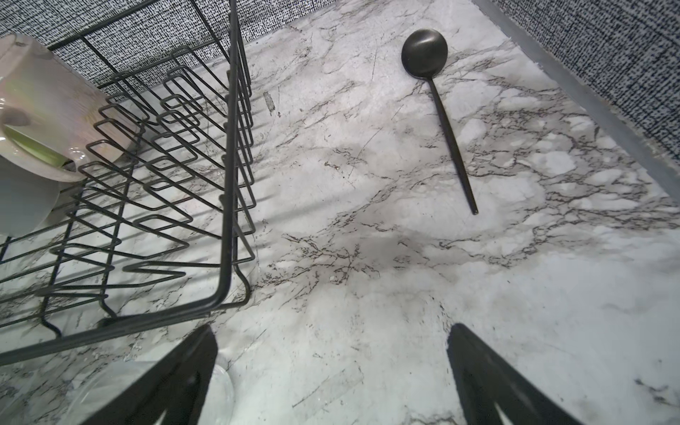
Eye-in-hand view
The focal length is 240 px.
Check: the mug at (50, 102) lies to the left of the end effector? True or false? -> True
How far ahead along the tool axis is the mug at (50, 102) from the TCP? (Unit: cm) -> 19.4
